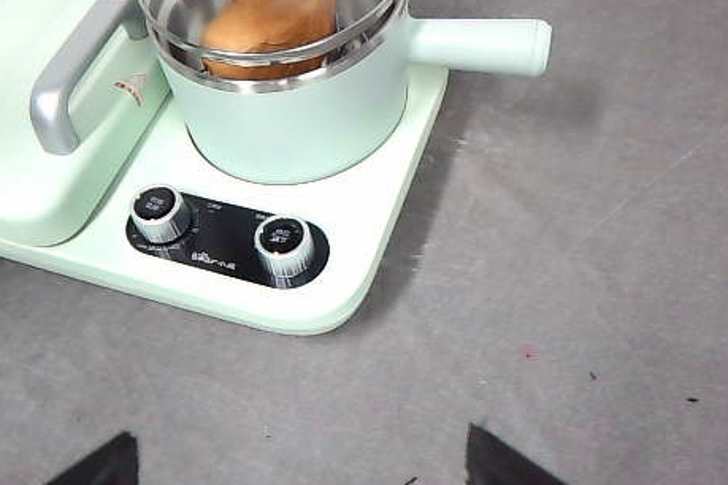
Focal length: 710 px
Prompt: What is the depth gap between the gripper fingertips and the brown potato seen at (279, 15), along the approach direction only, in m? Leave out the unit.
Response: 0.344

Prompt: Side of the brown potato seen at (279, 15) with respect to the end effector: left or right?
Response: left

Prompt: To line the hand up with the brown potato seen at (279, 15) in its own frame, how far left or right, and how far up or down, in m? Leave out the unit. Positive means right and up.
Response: [-0.011, 0.067]

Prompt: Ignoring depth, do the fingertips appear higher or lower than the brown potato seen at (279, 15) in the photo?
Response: lower

